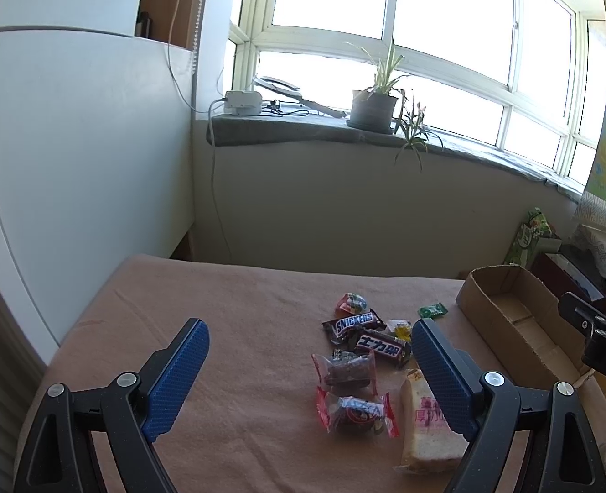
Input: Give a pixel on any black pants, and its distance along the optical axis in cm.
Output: The camera can't see the black pants from here.
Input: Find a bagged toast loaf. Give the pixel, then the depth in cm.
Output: (425, 432), 20.4 cm
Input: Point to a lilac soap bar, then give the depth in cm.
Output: I don't see a lilac soap bar.
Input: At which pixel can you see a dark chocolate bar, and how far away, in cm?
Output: (382, 347), 31.3 cm
